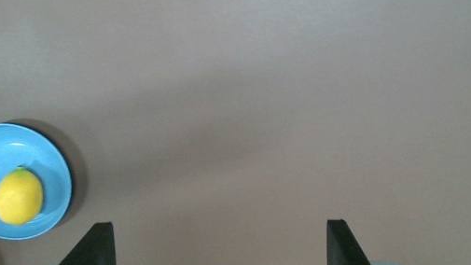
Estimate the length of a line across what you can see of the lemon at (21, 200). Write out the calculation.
Real size ≈ 7.5 cm
Endpoints: (1, 181), (36, 215)
Size in the image = √((36 - 1)² + (215 - 181)²) = 49 px
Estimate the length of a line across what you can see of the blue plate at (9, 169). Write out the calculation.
Real size ≈ 19.7 cm
Endpoints: (9, 123), (9, 239)
Size in the image = 239 - 123 = 116 px
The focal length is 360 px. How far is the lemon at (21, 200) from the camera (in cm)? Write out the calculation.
Depth = focal length × real size / size in the image = 360 × 7.5 / 49 = 55.1 cm
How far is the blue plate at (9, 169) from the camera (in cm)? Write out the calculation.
Depth = focal length × real size / size in the image = 360 × 19.7 / 116 = 61.1 cm
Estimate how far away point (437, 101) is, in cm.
56.9
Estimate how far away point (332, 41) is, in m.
0.56
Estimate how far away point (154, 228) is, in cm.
61.4
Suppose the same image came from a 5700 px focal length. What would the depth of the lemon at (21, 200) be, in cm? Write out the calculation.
Depth = focal length × real size / size in the image = 5700 × 7.5 / 49 = 872.4 cm
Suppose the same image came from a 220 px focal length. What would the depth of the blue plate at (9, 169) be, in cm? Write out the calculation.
Depth = focal length × real size / size in the image = 220 × 19.7 / 116 = 37.4 cm
